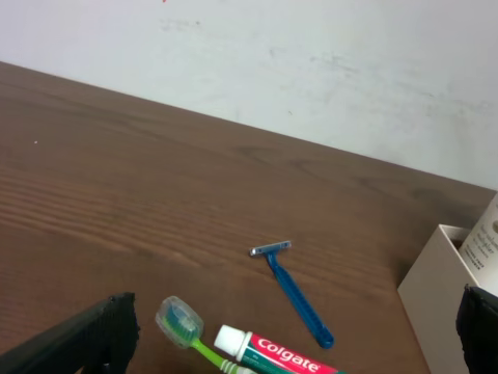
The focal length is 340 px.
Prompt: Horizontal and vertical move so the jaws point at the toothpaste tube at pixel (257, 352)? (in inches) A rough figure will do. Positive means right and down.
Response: -1, 6

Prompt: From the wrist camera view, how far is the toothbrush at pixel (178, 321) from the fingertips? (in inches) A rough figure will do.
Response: 7

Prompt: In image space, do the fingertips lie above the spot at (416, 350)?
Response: yes

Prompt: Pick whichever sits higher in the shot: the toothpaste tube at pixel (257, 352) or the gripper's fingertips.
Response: the gripper's fingertips

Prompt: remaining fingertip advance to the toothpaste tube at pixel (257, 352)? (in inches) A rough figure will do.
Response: 4

